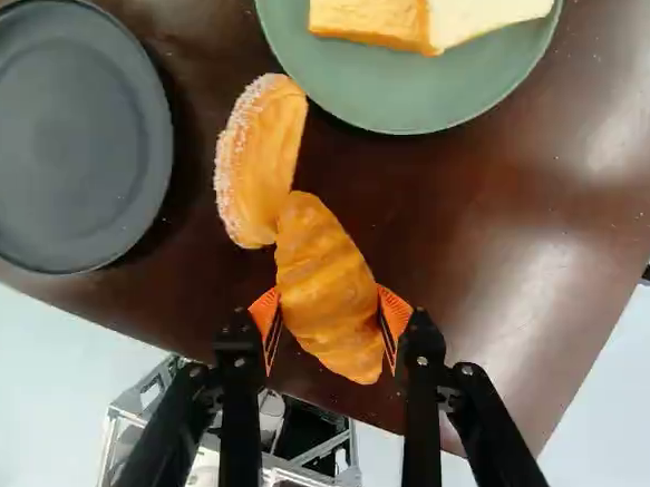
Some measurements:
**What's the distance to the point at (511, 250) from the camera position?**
25.4 centimeters

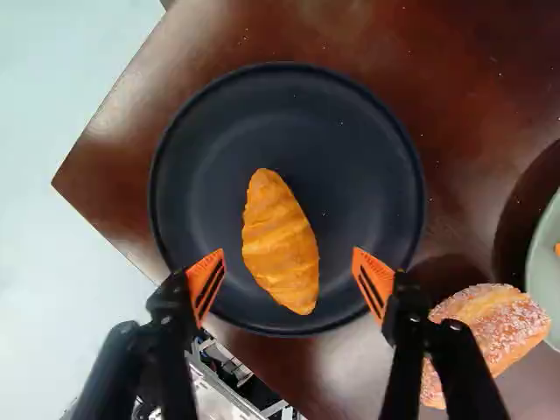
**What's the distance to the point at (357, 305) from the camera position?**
21.3 centimeters

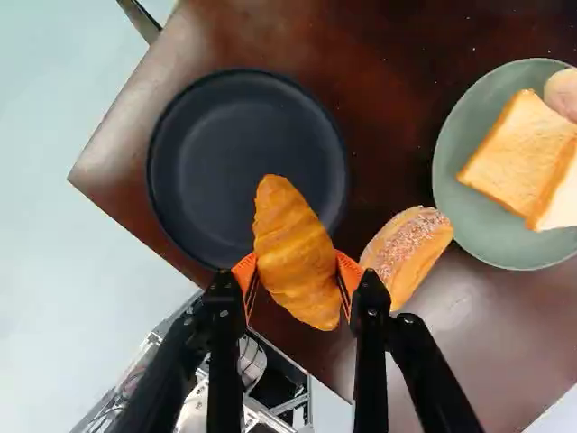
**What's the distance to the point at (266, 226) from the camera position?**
16.0 centimeters

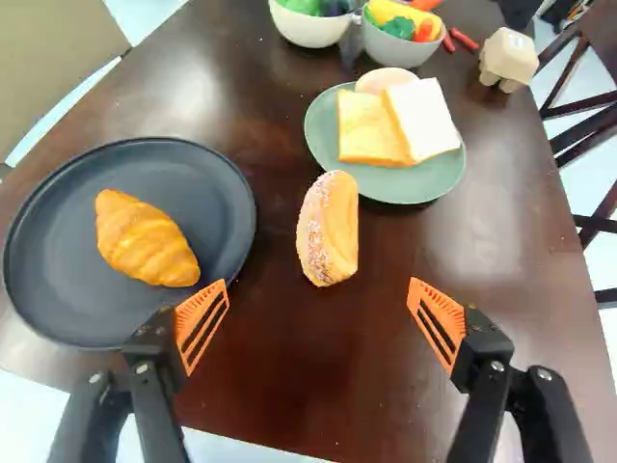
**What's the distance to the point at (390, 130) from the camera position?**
33.0 centimeters

